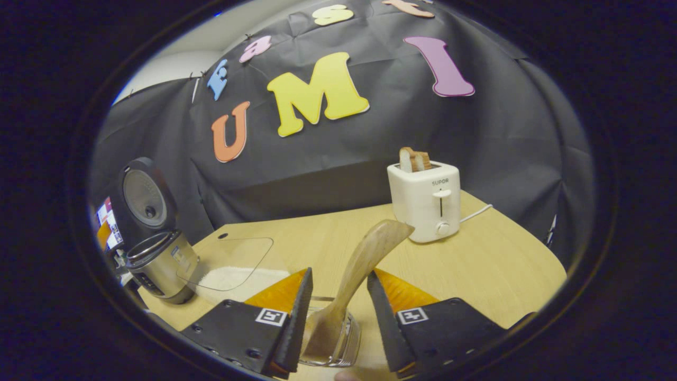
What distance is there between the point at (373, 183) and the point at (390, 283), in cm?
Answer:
~47.4 cm
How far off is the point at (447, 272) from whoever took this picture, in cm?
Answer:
~23.4 cm
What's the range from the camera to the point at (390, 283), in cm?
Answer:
~10.8 cm
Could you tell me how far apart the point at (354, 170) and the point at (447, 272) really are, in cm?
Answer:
~42.4 cm
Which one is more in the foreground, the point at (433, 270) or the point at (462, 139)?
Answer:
The point at (433, 270)
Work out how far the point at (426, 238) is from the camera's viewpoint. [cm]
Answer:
~32.8 cm
